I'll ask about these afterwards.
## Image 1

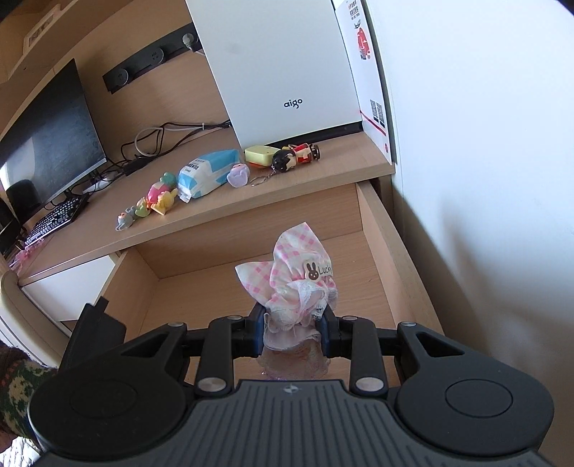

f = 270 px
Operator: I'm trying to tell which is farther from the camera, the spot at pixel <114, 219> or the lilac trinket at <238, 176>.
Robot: the spot at pixel <114, 219>
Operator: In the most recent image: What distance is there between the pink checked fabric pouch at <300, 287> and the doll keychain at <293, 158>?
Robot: about 260 millimetres
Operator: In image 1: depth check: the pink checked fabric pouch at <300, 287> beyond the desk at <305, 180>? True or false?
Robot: false
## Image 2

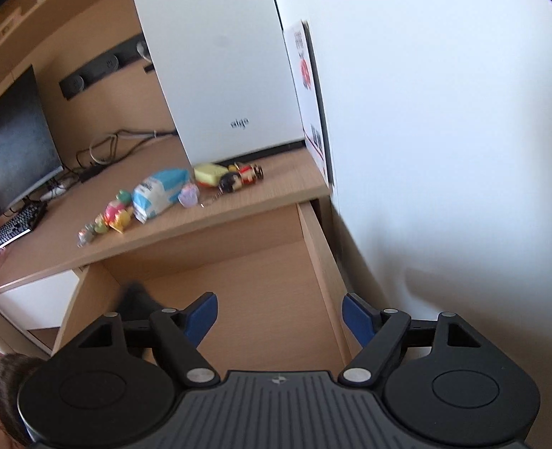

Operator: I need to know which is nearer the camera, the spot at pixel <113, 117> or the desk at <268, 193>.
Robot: the desk at <268, 193>
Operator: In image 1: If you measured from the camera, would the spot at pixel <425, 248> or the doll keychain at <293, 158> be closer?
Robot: the spot at pixel <425, 248>
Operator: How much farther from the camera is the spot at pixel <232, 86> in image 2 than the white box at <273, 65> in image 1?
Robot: 56 millimetres
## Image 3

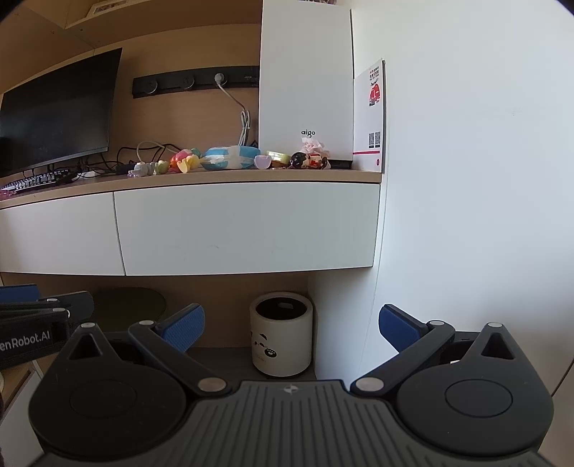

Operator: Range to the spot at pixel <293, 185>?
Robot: about 430 millimetres
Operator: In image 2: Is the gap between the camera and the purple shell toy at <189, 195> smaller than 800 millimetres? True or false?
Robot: true
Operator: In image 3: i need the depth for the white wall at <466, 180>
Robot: about 252 millimetres
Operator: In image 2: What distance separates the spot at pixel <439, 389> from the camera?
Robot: about 45 millimetres
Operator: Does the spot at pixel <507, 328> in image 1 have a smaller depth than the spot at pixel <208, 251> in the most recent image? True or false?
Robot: true
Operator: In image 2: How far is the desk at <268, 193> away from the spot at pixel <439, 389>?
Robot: about 337 millimetres
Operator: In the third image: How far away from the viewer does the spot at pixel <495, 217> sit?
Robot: about 215 millimetres
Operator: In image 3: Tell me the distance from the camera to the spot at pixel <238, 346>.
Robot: about 1125 millimetres
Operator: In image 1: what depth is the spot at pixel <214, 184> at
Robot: about 381 millimetres
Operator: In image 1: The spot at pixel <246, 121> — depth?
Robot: about 392 millimetres
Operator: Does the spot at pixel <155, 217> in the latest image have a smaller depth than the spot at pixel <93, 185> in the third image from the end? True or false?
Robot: true
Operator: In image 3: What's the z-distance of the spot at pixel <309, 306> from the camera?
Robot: about 979 millimetres
